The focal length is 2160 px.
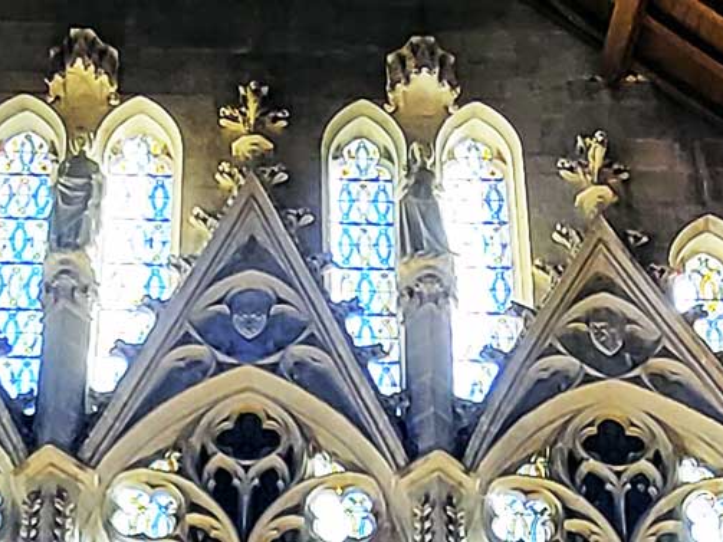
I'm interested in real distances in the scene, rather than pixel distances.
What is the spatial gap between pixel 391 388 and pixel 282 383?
1067 millimetres

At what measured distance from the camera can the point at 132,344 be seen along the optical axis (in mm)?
17361

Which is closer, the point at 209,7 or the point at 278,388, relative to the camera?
the point at 278,388

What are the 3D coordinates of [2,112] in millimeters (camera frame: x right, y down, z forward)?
(-3214, -1416, 19162)

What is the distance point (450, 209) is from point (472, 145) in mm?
861

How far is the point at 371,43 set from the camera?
65.2 ft

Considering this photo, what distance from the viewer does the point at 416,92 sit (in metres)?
18.9

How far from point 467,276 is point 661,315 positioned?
183 cm

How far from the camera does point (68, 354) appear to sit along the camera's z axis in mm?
16866

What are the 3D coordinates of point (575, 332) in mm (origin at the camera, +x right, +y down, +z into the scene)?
(1720, 497, 17468)

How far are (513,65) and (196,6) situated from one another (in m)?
3.00

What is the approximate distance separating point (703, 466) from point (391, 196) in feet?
12.2

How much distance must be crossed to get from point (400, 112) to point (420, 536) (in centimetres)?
441

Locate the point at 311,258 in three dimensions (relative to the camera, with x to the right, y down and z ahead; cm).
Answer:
(-42, -11, 1799)

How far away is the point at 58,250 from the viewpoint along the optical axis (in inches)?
681

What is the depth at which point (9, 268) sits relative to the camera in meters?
18.2

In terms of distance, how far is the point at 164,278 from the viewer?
18092mm

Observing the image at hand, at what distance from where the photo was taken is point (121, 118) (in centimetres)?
1919

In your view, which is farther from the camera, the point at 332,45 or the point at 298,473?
the point at 332,45

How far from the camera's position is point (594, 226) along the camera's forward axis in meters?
17.9
